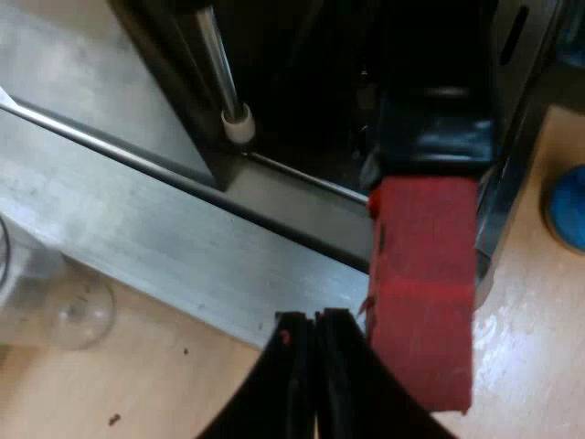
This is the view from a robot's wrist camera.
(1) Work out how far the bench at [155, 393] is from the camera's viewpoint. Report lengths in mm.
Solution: 291
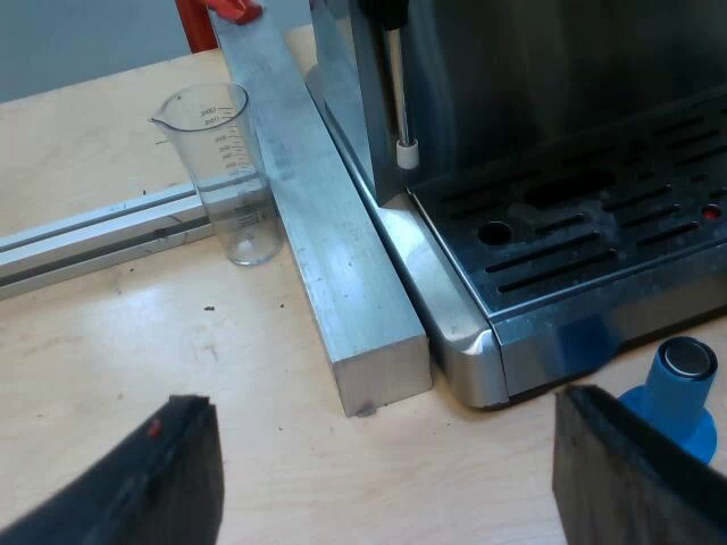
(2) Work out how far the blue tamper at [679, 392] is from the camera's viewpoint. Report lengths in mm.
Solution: 300
